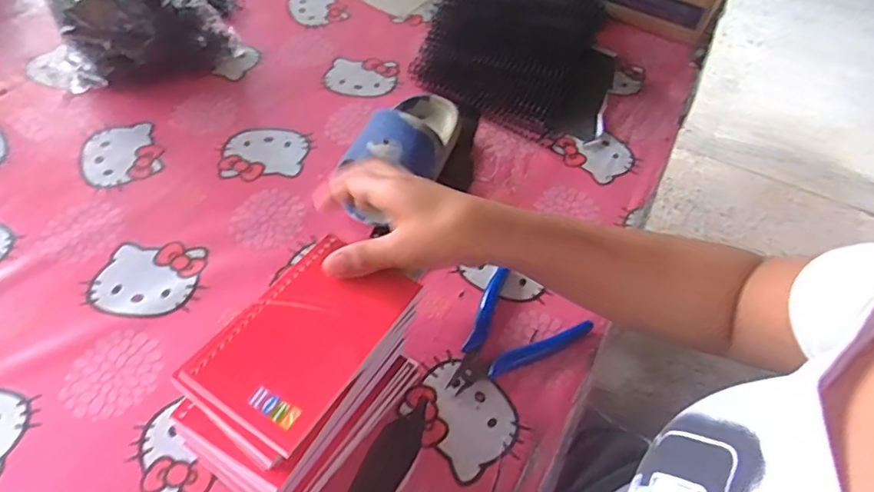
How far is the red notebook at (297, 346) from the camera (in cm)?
34.6
